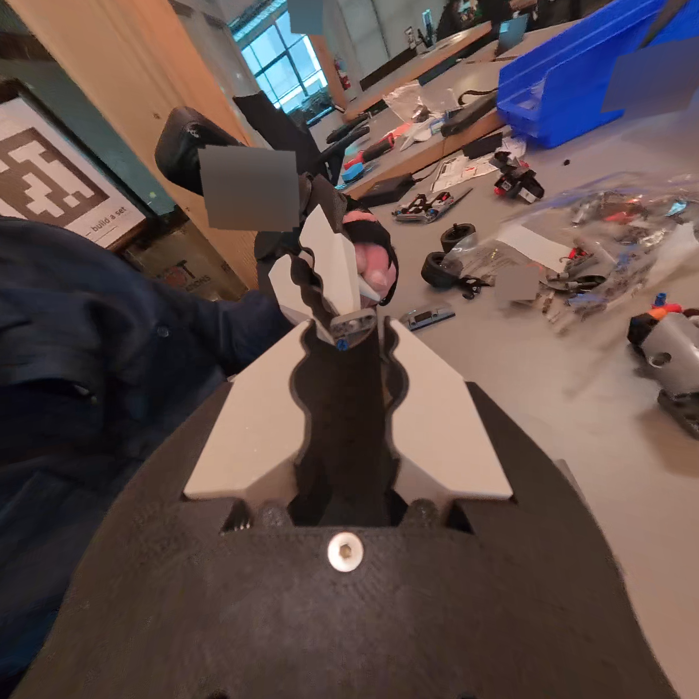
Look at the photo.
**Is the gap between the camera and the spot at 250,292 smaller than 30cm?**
No

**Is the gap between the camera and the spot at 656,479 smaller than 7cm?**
No

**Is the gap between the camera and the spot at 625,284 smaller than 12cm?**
No

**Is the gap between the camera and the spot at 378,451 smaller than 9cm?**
No

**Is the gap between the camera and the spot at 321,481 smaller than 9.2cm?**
No

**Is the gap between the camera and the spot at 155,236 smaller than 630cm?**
Yes

